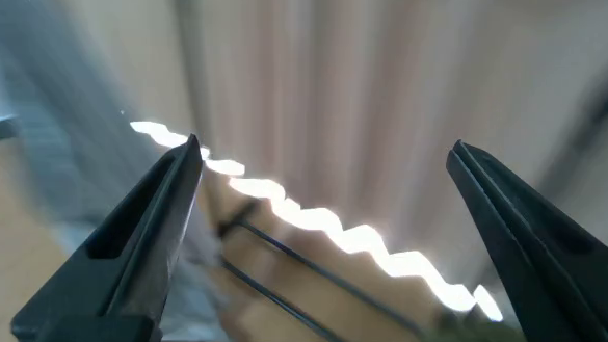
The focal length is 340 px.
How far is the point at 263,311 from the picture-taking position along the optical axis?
91.0cm

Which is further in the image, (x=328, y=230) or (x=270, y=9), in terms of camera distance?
(x=328, y=230)

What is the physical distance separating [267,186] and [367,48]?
60.5 cm

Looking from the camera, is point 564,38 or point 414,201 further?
point 414,201

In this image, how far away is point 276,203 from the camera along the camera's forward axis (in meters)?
1.167

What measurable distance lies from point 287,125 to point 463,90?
47.3 centimetres

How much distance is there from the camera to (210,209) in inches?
45.46

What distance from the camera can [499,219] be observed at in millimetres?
127

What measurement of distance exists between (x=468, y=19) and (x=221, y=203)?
0.889 m

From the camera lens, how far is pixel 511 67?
620 mm

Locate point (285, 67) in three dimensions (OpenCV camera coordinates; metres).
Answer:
(-0.048, -0.265, 0.862)

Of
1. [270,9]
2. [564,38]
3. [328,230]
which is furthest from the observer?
[328,230]

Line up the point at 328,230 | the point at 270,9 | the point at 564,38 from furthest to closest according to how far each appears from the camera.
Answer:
the point at 328,230 → the point at 270,9 → the point at 564,38

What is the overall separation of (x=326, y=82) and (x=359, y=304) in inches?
23.39

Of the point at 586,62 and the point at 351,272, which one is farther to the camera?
the point at 351,272

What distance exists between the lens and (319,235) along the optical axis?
3.541ft

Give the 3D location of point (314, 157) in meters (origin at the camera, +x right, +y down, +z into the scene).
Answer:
(0.030, -0.040, 0.993)

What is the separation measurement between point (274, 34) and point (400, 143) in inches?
16.08

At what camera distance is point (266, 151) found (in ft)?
3.534

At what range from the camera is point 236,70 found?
92.1 cm

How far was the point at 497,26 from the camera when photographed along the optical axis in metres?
0.599

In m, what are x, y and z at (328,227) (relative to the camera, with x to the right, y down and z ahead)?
(0.080, 0.181, 1.101)

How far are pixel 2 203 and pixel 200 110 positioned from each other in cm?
75.2
